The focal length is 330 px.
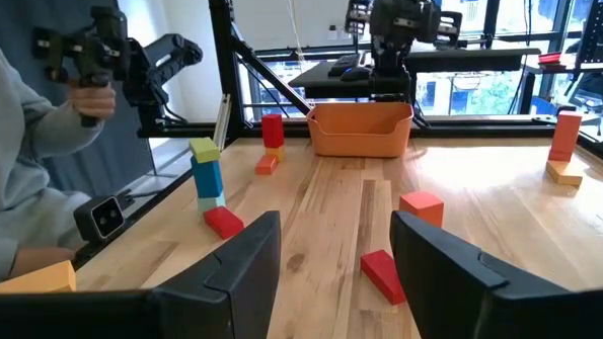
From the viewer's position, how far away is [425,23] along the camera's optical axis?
48.5cm

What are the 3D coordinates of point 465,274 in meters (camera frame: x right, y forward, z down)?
(0.032, 0.064, 0.021)

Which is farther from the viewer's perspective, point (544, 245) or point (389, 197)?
point (389, 197)

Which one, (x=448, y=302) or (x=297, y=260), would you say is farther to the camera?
(x=297, y=260)

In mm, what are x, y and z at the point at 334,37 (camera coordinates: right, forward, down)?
(320, 3118, -1254)

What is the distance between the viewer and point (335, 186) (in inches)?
21.10

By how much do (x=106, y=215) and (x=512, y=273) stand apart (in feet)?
1.53

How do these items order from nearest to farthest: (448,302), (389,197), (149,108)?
1. (448,302)
2. (389,197)
3. (149,108)

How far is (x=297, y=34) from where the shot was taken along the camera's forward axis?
123.81 inches

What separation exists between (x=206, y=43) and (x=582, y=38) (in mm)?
3189

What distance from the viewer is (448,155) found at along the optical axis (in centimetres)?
62.4

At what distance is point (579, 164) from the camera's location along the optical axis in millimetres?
545

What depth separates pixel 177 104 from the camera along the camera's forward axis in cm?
385.2

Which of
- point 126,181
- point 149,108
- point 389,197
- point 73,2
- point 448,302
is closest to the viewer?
point 448,302

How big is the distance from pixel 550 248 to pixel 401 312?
0.661 ft

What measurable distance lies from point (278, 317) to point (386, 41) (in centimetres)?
44.8

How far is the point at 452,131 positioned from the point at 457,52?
0.43 meters

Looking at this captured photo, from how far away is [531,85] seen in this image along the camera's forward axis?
229.3cm

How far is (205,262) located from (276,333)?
0.819 feet

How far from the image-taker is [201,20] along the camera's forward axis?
11.256ft

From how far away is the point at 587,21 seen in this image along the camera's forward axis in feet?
5.81

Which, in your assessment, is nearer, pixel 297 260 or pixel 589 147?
pixel 297 260

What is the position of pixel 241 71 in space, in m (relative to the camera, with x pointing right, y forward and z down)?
(-0.139, 0.774, -0.230)
